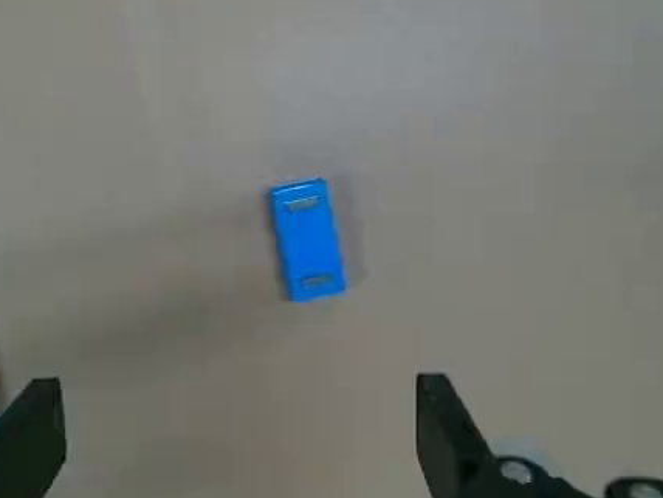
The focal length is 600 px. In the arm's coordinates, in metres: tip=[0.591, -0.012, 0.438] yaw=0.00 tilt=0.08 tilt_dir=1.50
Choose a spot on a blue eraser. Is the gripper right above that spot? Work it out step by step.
Blue eraser: at (301, 205)
Going straight down, the gripper lands at: (268, 207)
Offset right in the picture ≈ 0.031 m
Offset up in the picture ≈ 0.005 m
Picture right, in the arm's axes = (cos(yaw), sin(yaw)) = (cos(0.00), sin(0.00)) = (1.000, 0.000)
Picture up, in the arm's axes = (-sin(yaw), cos(yaw)) = (0.000, 1.000)
Move = offset right × picture right + offset up × picture up = 0.031 × (1.000, 0.000) + 0.005 × (0.000, 1.000) = (0.031, 0.005) m
Target = tip + move = (0.591, -0.012) + (0.031, 0.005) = (0.622, -0.007) m
Distance to move = √(0.031² + 0.005²) = 0.031 m
Lined up (within 0.02 m)? 0.031 ≥ 0.02, so no
